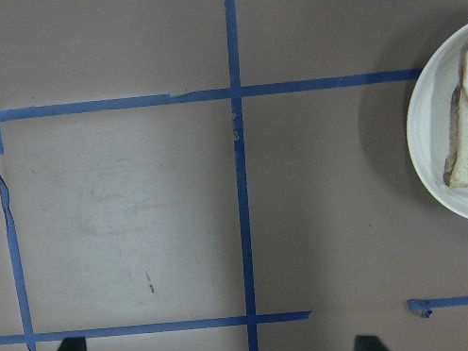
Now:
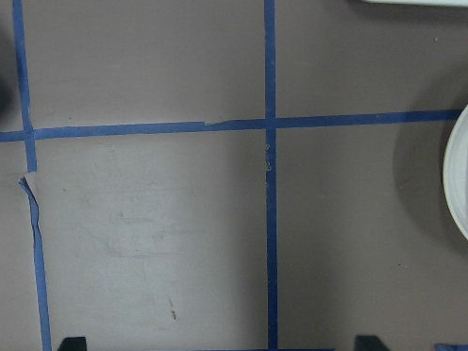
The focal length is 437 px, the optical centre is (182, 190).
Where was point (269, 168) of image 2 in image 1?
[237, 137]
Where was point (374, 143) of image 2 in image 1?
[339, 107]
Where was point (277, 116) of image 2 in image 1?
[242, 85]
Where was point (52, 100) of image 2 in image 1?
[13, 80]
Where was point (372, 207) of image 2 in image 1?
[340, 170]
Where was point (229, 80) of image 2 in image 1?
[192, 50]
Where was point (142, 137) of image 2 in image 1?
[107, 113]
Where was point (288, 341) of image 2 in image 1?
[266, 306]
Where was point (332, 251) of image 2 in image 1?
[303, 216]
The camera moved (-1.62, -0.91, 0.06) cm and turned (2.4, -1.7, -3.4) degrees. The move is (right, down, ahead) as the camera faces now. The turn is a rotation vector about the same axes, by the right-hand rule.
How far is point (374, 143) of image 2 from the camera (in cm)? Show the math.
Match in image 1: (339, 107)
Lens distortion: small
Corrected for the turn = (339, 107) rotated by (-2.4, 1.7, 3.4) degrees = (357, 135)
Shift in x = 357 - 374 = -17 px
Pixels from centre = 357 - 182 = 175 px
Depth = (focal length * move right - pixels from centre * move ahead) / shift = (437 * (-1.62) - 175 * 0.06) / (-17) = (-707.94 - 10.5) / (-17) = -718.44 / (-17) = 42.3 cm
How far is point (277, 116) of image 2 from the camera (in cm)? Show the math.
Match in image 1: (242, 85)
Lens distortion: small
Corrected for the turn = (242, 85) rotated by (-2.4, 1.7, 3.4) degrees = (260, 108)
Shift in x = 260 - 277 = -17 px
Pixels from centre = 260 - 182 = 78 px
Depth = (focal length * move right - pixels from centre * move ahead) / shift = (437 * (-1.62) - 78 * 0.06) / (-17) = (-707.94 - 4.68) / (-17) = -712.62 / (-17) = 41.9 cm
